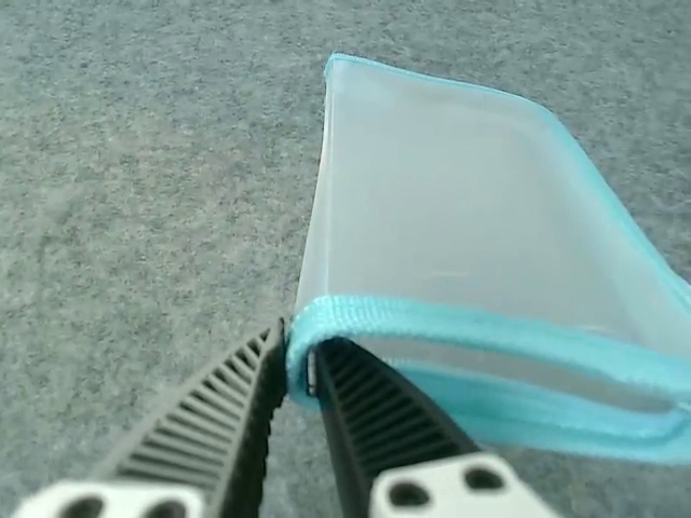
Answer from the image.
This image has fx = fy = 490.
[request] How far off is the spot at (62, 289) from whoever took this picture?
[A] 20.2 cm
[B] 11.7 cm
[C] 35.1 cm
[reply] [A] 20.2 cm
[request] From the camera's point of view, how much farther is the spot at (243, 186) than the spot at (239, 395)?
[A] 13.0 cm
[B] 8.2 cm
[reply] [A] 13.0 cm
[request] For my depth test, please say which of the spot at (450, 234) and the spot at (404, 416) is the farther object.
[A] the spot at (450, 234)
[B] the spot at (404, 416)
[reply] [A] the spot at (450, 234)
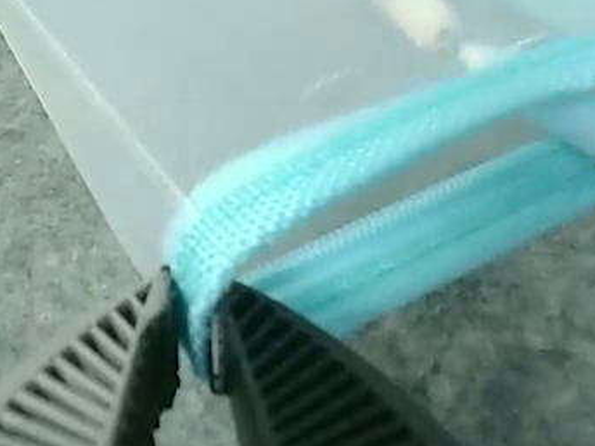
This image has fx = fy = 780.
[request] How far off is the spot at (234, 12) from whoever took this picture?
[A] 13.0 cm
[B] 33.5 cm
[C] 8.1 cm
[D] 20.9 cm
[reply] [D] 20.9 cm
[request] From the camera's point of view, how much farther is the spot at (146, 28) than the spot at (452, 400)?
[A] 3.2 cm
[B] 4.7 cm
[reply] [A] 3.2 cm
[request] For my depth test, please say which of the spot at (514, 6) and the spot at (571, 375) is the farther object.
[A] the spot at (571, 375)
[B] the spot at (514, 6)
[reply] [B] the spot at (514, 6)
